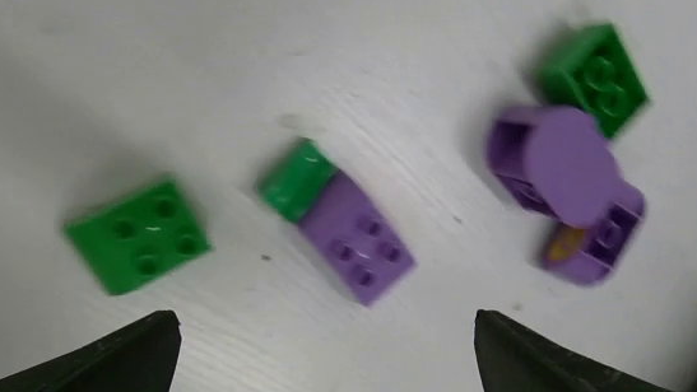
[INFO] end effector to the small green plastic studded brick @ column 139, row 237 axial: 4 centimetres
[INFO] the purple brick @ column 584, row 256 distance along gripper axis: 9 centimetres
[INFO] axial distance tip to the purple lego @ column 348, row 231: 6 centimetres
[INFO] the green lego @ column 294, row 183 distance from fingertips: 7 centimetres
